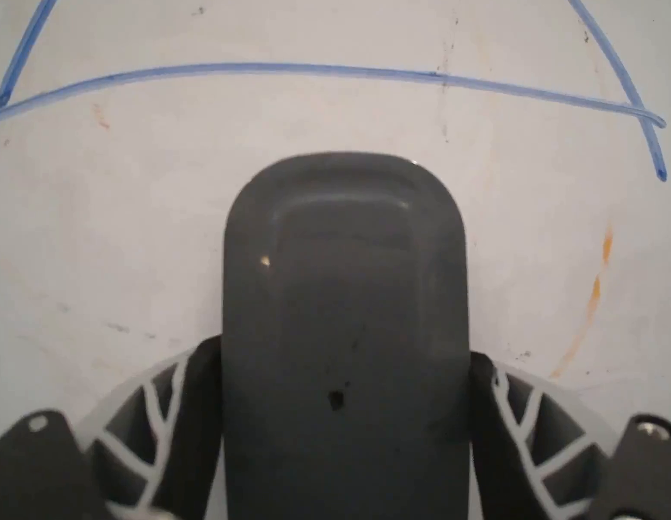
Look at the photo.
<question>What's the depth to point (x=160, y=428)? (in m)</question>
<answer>Depth: 0.076 m.</answer>
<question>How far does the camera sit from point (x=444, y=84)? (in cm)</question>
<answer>It's roughly 12.5 cm from the lens.</answer>
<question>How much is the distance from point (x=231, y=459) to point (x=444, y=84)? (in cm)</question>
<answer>12.0 cm or so.</answer>
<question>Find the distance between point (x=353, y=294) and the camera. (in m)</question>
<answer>Somewhere near 0.096 m.</answer>
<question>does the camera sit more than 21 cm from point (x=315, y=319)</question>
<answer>no</answer>
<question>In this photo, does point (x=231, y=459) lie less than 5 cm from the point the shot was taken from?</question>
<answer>no</answer>
